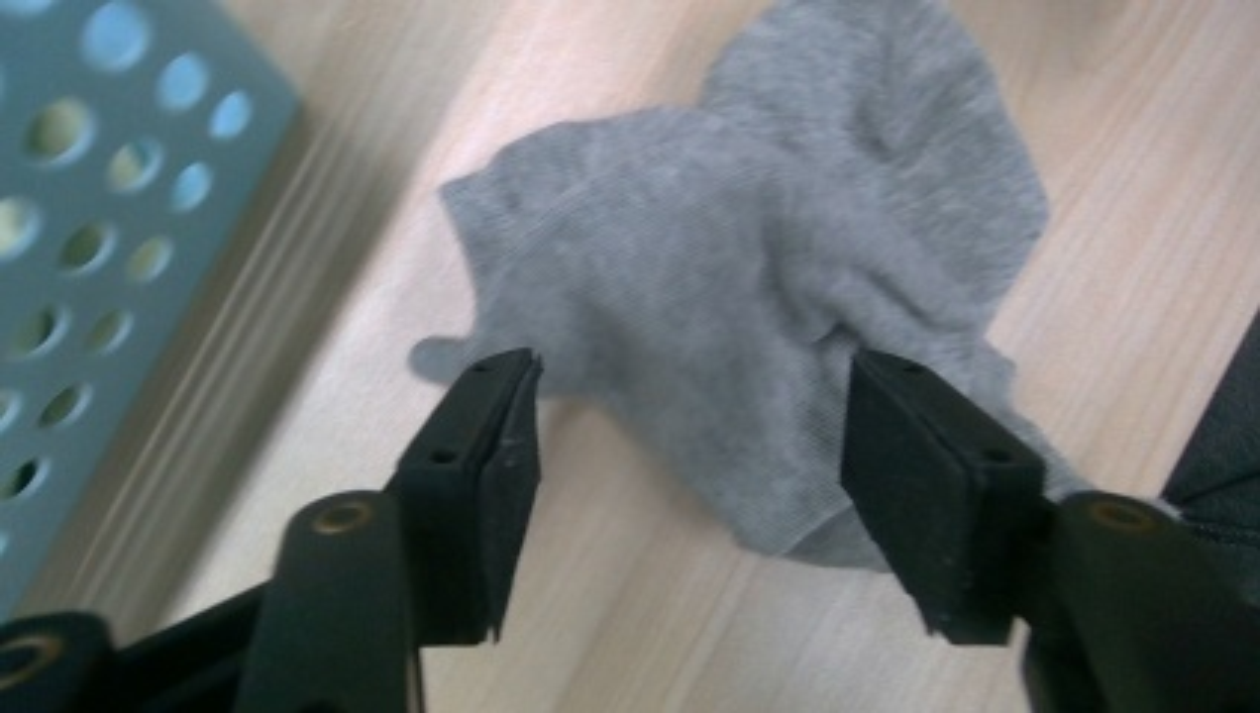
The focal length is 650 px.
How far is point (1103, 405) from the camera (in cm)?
16.2
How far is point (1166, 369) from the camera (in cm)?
16.4
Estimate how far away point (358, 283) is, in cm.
14.1
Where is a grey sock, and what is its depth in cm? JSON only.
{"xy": [774, 283], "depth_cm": 12.8}
